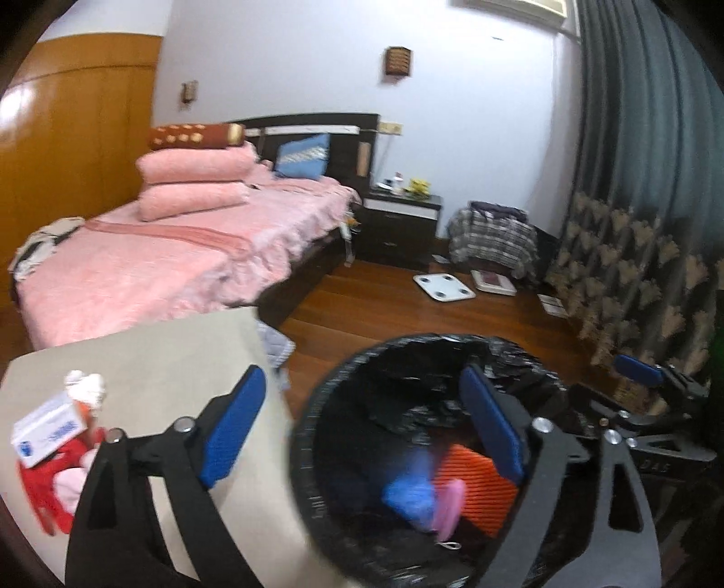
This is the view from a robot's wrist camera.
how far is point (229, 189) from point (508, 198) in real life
1.83 m
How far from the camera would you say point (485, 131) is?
1.60 m
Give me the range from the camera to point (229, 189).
1.20 m
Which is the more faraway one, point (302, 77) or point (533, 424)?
Point (302, 77)
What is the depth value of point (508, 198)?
1.76 m
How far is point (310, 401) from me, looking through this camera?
0.27 m
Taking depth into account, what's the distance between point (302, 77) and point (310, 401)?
2.42 m
